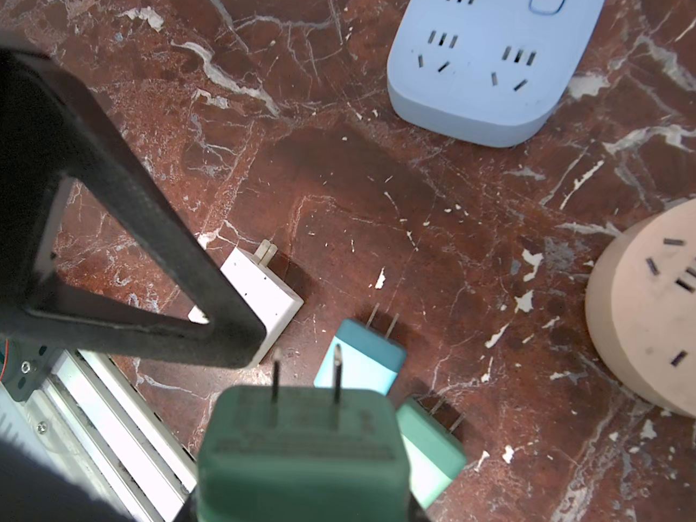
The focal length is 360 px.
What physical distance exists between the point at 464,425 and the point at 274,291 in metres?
0.14

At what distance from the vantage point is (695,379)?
185 millimetres

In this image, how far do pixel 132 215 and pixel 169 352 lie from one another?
0.04 m

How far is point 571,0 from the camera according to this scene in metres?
0.22

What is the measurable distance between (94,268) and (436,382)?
28.7 cm

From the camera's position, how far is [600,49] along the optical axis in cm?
24.4

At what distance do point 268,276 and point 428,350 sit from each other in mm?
109

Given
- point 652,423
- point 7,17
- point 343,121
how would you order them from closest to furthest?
point 652,423, point 343,121, point 7,17

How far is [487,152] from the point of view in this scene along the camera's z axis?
0.808 ft

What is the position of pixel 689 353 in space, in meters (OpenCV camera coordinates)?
(0.152, 0.040, 0.187)

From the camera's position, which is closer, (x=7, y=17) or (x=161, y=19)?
(x=161, y=19)

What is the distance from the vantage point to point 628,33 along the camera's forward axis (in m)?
0.24

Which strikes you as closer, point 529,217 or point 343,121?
point 529,217

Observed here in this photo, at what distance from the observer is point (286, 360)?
9.75 inches

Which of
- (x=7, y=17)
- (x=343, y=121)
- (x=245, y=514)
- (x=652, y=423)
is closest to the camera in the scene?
(x=245, y=514)

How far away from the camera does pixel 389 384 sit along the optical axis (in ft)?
0.69

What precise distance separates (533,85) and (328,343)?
0.18 metres

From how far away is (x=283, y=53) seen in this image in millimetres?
285

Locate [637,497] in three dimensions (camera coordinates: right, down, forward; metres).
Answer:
(0.148, 0.115, 0.206)

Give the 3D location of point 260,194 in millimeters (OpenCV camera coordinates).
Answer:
(-68, -46, 270)

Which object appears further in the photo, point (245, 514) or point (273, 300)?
point (273, 300)

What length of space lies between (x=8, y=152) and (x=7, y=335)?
1.82 inches

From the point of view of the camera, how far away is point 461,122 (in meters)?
0.23
